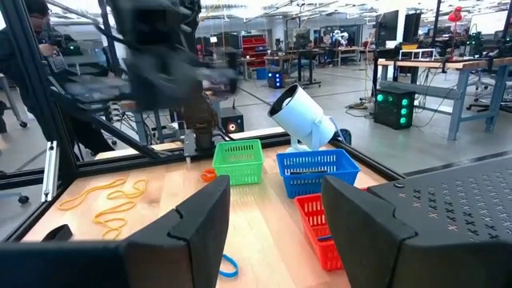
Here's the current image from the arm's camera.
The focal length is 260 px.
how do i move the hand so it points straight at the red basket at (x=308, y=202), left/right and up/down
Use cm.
Right 7.5 centimetres and down 18.2 centimetres.
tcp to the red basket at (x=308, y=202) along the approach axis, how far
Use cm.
26.1 centimetres.
